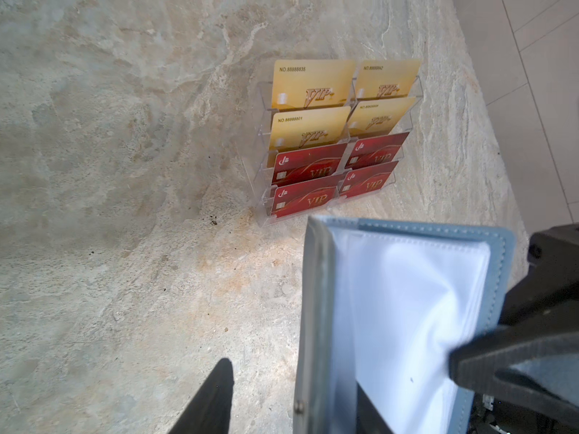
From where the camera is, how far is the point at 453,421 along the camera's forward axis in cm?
11.0

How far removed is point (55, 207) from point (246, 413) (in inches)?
10.44

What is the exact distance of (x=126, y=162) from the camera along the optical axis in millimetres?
242

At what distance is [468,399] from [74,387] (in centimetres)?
28.8

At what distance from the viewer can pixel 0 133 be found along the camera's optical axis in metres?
0.207

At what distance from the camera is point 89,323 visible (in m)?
0.206

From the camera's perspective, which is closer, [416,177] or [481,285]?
[481,285]

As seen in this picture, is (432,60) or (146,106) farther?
(432,60)

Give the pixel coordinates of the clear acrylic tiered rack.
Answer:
(260, 180)

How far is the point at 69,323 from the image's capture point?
0.658 feet

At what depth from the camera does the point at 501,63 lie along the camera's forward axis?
555mm

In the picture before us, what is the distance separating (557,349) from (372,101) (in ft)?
0.743

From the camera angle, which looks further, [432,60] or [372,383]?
[432,60]

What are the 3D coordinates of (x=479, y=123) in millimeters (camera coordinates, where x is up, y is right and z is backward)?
(173, 379, -512)

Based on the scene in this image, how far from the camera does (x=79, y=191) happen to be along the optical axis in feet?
0.727

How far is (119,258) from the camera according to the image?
22.5cm

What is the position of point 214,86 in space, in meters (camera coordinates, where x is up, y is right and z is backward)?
(0.145, -0.092, -0.295)

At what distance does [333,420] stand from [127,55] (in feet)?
1.134
